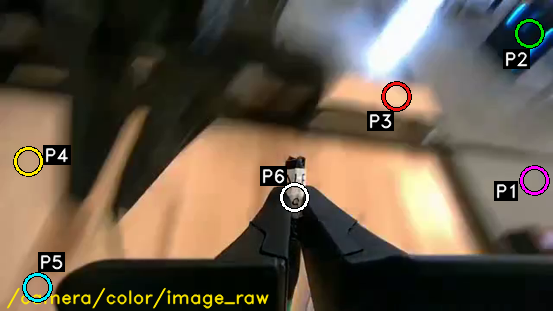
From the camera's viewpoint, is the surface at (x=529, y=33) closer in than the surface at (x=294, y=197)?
no
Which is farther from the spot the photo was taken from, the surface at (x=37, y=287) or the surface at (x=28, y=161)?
surface at (x=28, y=161)
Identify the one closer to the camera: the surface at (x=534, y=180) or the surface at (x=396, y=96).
surface at (x=396, y=96)
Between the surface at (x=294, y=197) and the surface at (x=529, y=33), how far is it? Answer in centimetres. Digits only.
296.3
